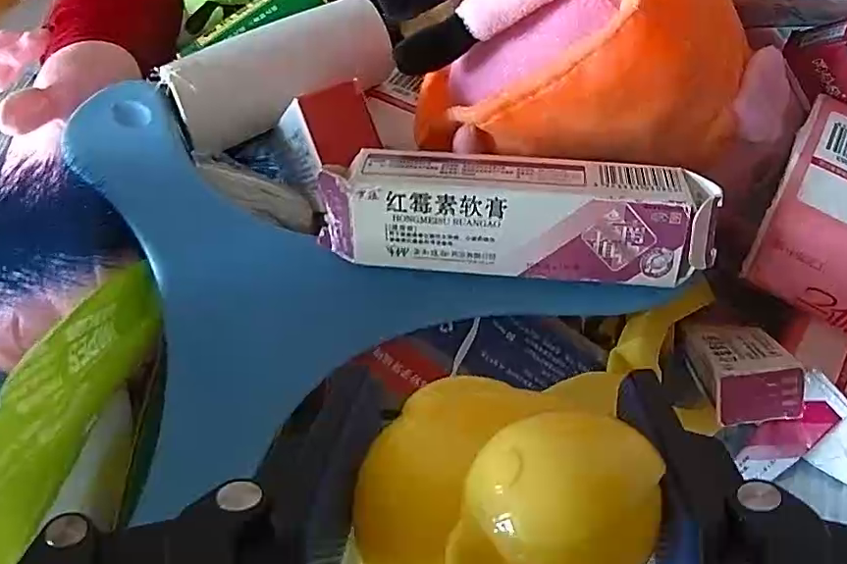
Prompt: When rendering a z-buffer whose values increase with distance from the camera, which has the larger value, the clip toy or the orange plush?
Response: the orange plush

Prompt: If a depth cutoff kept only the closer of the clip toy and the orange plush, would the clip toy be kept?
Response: yes

